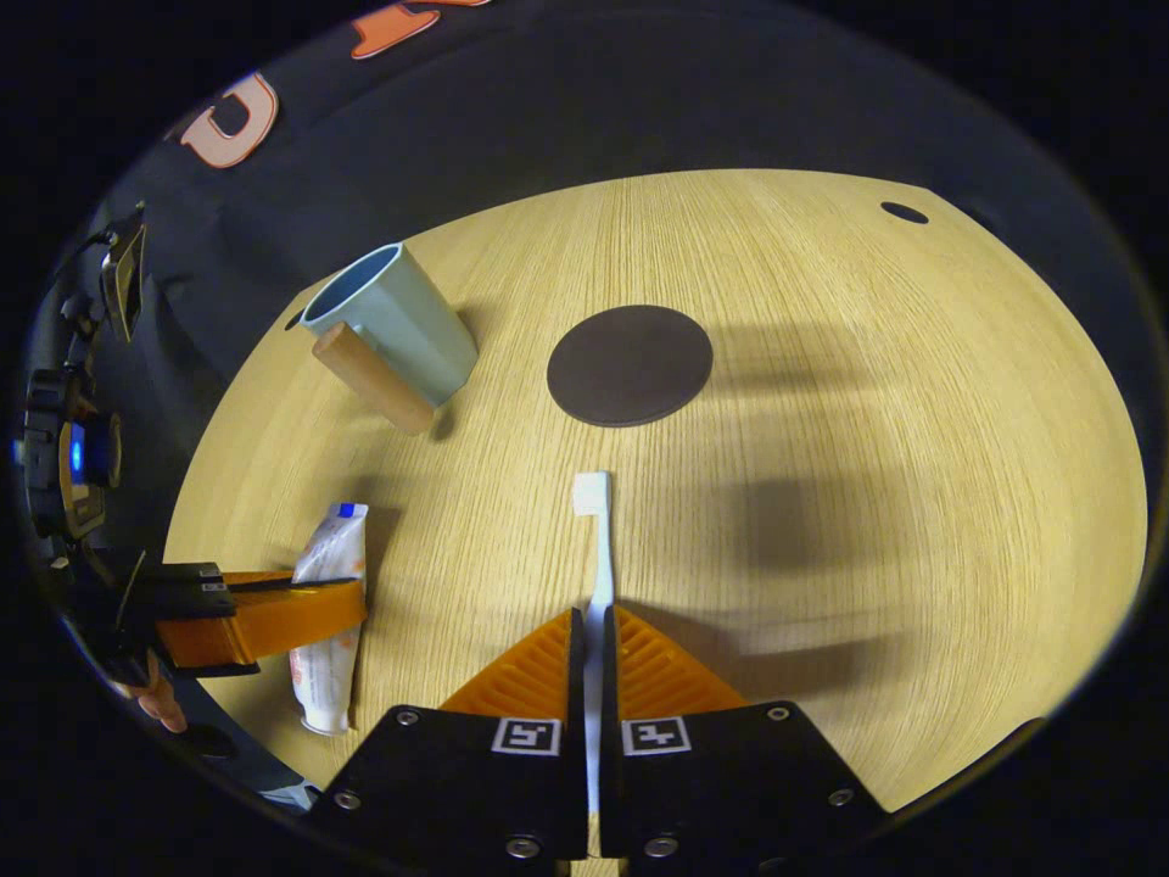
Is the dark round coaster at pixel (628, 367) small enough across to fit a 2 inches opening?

No

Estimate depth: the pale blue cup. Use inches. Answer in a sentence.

Its depth is about 5.9 inches.

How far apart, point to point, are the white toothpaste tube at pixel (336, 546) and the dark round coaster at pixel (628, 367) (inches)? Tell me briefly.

Looks like 7.0 inches.

